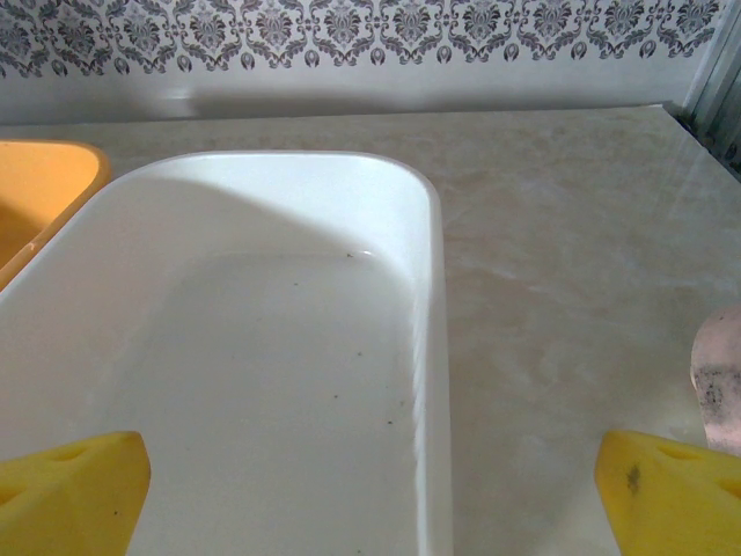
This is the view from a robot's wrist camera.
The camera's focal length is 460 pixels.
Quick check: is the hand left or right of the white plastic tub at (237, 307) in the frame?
right
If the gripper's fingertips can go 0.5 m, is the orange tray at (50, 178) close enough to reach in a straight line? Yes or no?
Yes.
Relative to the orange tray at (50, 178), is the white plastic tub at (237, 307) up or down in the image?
down
